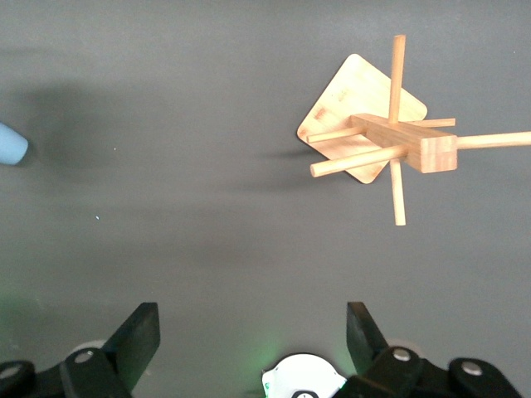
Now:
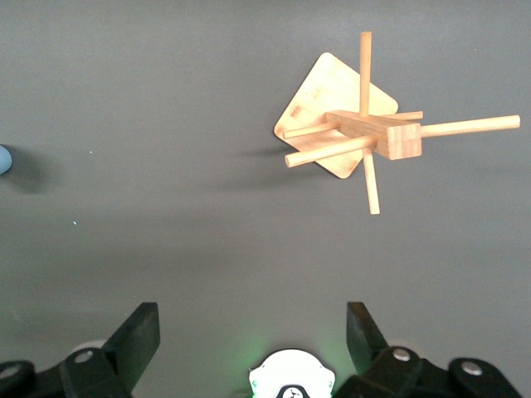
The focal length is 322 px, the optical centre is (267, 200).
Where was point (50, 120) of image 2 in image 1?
[76, 116]
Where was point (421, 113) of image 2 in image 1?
[453, 120]
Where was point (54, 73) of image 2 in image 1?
[82, 70]
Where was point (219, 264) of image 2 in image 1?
[236, 264]
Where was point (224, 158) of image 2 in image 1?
[245, 159]
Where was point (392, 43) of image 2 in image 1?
[423, 45]
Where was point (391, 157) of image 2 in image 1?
[423, 170]
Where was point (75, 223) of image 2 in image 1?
[97, 218]
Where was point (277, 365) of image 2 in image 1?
[291, 369]
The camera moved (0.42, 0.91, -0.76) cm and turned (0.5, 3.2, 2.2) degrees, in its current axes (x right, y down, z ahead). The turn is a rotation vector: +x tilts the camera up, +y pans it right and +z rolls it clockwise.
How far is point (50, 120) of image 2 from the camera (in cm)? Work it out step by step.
Same point in image 1: (76, 116)
Lens distortion: small
Without the rotation = (76, 116) rotated by (-0.5, -3.2, -2.2) degrees = (48, 124)
Disparity in y = 124 - 120 = 4 px, too small to triangulate
Depth ≈ 57.7 cm
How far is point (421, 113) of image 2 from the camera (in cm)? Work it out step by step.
Same point in image 1: (453, 120)
Lens distortion: small
Without the rotation = (453, 120) rotated by (-0.5, -3.2, -2.2) degrees = (426, 119)
Disparity in y = 119 - 113 = 6 px, too small to triangulate
Depth ≈ 39.8 cm
